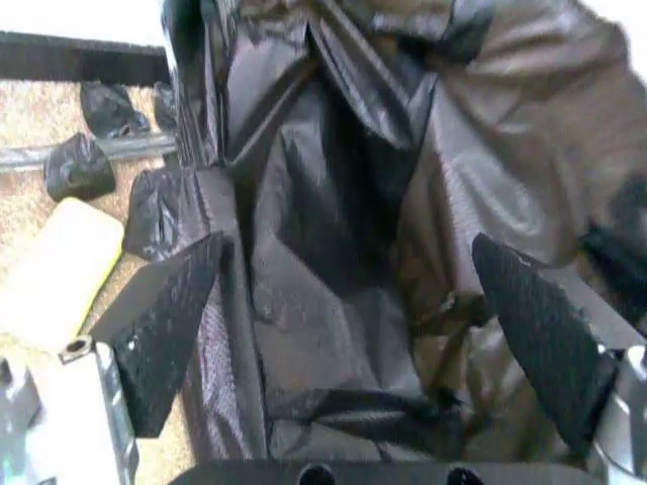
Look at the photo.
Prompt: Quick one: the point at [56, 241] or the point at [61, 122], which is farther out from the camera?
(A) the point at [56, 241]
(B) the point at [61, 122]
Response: B

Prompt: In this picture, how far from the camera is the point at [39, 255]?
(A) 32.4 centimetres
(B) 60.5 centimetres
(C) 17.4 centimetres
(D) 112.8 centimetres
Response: A

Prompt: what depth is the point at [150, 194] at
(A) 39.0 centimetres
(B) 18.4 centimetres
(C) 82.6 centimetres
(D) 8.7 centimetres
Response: A

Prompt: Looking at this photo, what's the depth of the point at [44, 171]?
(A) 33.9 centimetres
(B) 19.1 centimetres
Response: A

